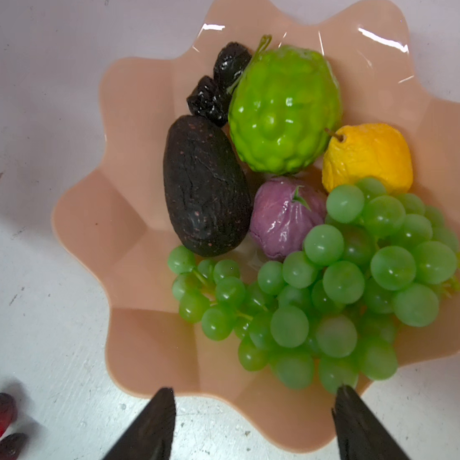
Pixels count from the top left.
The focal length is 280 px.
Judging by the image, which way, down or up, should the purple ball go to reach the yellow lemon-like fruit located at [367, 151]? up
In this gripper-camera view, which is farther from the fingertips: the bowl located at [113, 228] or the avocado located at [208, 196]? the bowl
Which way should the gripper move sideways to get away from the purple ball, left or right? left
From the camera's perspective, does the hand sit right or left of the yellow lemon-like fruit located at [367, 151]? left
